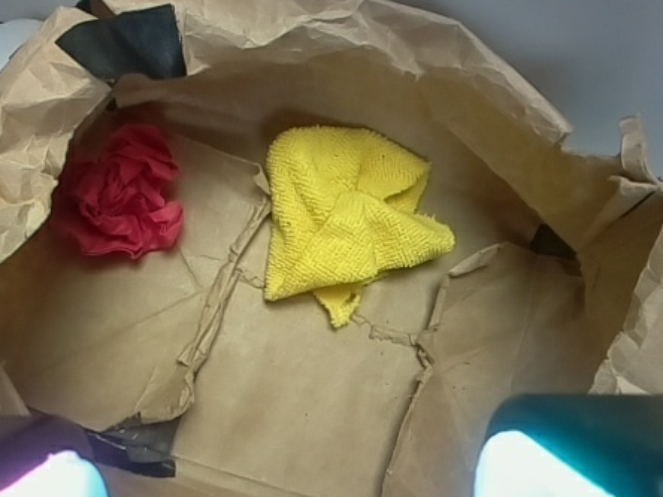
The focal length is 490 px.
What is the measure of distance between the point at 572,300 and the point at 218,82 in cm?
21.2

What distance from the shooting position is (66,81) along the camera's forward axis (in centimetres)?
14.3

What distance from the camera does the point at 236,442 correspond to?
0.235 metres

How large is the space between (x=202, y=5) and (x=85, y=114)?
5.5 cm

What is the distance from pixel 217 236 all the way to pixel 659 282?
0.189 m

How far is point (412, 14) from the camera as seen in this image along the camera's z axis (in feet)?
0.615

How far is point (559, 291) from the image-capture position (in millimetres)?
271

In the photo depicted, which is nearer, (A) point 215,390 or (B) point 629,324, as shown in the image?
(B) point 629,324

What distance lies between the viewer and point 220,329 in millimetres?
246

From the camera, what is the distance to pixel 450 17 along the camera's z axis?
209 mm

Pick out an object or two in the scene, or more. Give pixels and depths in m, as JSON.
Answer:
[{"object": "brown paper bag", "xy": [559, 161], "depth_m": 0.198}, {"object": "red paper", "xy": [121, 193], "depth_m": 0.214}, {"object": "yellow cloth", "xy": [350, 220], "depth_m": 0.235}]

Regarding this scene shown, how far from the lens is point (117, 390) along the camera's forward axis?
0.742ft

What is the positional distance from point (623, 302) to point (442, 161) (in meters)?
0.118

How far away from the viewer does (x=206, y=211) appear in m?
0.255

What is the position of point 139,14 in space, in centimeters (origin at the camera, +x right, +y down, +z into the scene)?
(-6.2, -7.8, 15.7)

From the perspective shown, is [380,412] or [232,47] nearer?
[232,47]

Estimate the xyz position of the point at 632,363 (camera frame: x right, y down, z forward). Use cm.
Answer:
(10.1, 3.8, 17.0)
